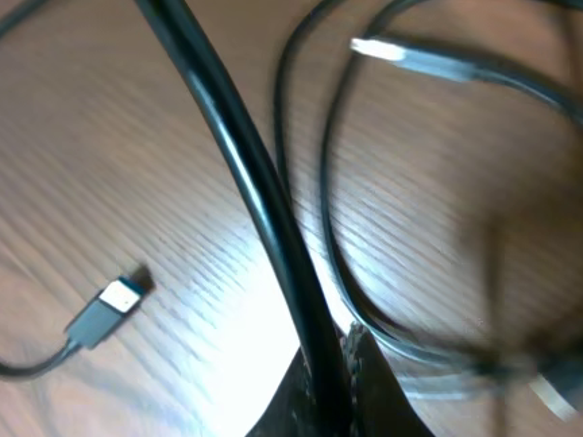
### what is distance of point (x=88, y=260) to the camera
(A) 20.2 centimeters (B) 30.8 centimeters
A

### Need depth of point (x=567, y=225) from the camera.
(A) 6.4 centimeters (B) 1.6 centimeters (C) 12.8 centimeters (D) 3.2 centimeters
C

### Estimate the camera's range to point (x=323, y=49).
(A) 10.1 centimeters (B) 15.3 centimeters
B

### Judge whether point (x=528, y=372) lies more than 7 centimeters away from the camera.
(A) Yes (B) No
A

